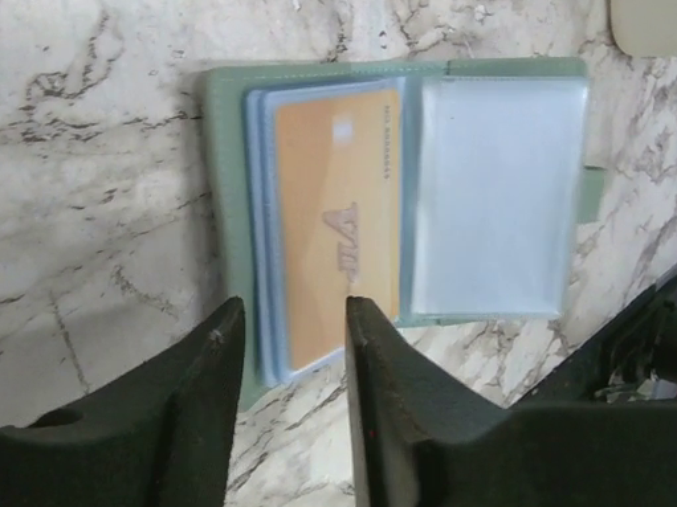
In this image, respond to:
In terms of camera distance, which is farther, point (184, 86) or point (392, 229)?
point (392, 229)

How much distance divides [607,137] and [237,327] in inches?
11.66

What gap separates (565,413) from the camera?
35 mm

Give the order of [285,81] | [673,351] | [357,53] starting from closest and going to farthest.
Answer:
[285,81] → [357,53] → [673,351]

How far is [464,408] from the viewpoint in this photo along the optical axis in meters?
0.078

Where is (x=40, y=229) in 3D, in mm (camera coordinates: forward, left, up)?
(132, 70, 6)

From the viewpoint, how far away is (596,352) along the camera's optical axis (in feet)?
1.390

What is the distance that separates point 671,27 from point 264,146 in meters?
0.252

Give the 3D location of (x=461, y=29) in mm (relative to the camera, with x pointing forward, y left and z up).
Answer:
(227, -49, 89)

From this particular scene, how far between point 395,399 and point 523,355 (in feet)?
0.900

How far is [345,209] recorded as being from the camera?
186 millimetres

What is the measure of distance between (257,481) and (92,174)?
0.123 metres

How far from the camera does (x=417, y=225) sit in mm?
214

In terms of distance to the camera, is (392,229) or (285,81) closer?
(285,81)

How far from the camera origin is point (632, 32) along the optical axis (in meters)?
0.311

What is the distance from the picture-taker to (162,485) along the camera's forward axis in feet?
0.249

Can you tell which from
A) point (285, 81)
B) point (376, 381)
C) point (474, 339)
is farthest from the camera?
point (474, 339)

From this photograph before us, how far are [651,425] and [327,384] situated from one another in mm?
190

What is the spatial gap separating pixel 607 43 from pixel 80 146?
300mm

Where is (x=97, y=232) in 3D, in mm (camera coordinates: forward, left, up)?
(142, 61, 5)

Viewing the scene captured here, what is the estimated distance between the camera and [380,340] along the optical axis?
110 millimetres

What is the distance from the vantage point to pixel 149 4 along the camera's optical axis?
0.138 metres

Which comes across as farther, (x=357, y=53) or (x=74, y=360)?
(x=357, y=53)
